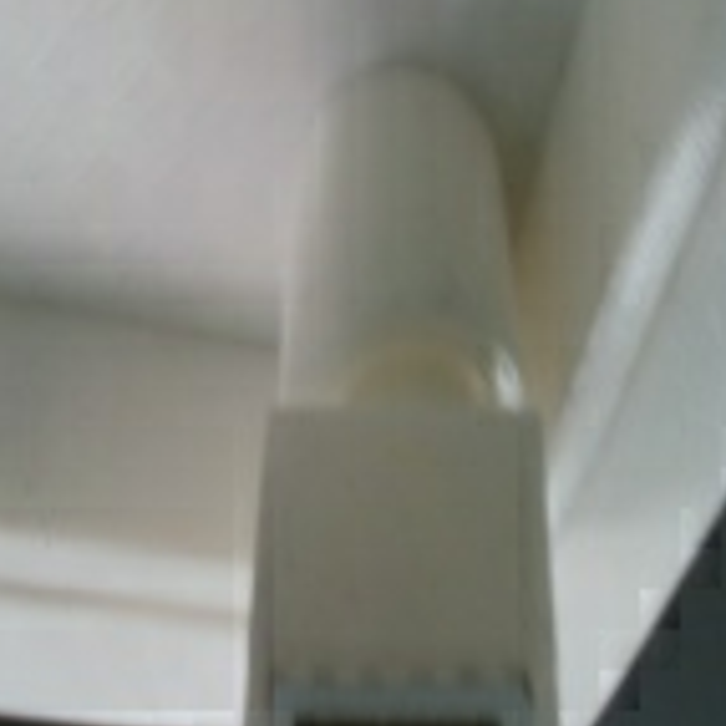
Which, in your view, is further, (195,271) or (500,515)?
(195,271)

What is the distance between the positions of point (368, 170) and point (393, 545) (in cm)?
3.3

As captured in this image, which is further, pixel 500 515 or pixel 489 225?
pixel 489 225

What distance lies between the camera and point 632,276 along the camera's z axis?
0.093m

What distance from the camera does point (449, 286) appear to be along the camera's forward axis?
98 millimetres

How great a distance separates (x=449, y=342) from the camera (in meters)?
0.096

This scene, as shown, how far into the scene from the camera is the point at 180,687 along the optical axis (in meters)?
0.131

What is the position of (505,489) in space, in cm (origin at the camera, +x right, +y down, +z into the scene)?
(1.5, 0.8, 8.5)

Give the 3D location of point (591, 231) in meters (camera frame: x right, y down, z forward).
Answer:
(0.028, -0.009, 0.099)

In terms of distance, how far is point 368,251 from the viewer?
10.1cm

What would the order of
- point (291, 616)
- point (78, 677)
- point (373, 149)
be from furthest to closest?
1. point (78, 677)
2. point (373, 149)
3. point (291, 616)

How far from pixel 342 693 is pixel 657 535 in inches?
2.32

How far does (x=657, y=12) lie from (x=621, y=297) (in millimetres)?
18

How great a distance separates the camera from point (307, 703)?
0.251ft

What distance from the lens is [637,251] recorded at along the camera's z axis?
0.298 ft

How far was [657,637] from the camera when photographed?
0.183 meters

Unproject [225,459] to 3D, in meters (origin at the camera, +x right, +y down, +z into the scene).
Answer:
(-0.021, 0.008, 0.124)

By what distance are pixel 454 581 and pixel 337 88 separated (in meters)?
0.047

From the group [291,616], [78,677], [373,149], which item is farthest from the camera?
[78,677]

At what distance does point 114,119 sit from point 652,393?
75 millimetres

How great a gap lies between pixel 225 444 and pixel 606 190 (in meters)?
0.061

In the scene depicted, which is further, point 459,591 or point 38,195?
point 38,195

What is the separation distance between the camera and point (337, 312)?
0.100 metres
